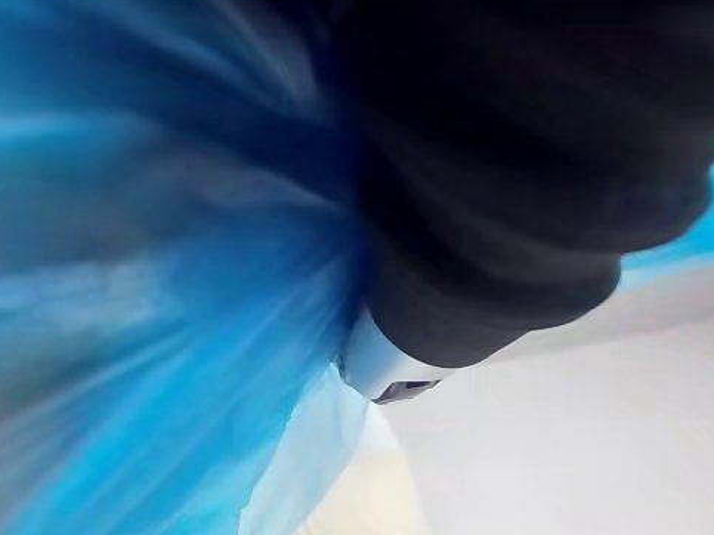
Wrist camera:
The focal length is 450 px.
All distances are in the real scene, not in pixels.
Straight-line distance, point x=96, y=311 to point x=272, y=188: 1.3 in.
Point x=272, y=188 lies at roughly 3.2 in from the camera.
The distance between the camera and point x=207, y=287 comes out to 3.0 in.
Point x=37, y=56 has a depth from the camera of 2.3 in.
